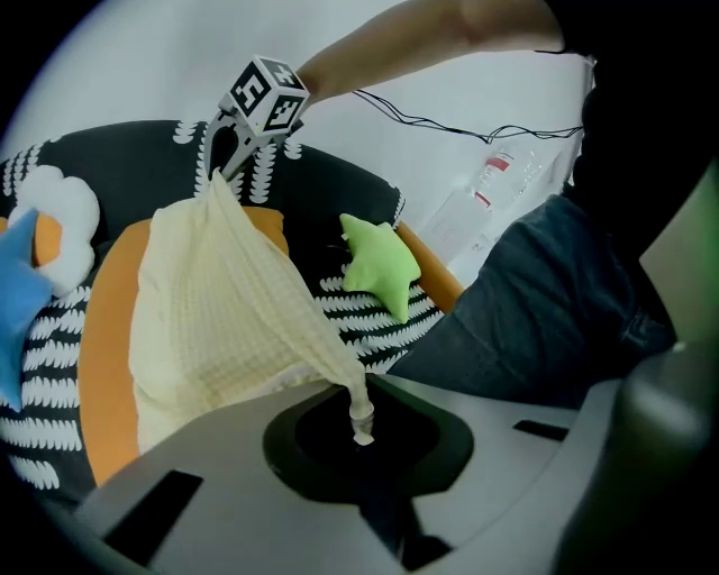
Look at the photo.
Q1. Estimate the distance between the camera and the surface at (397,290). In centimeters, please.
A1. 47.4

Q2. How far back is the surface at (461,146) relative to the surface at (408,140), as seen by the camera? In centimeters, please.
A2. 9.6

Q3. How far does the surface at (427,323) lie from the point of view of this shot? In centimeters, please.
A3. 53.6

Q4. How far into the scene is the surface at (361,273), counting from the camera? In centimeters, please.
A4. 44.1

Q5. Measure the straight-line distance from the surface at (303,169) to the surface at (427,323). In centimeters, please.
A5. 59.9

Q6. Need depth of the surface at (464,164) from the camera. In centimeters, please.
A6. 70.3

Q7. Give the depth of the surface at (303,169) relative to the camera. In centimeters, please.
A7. 39.2

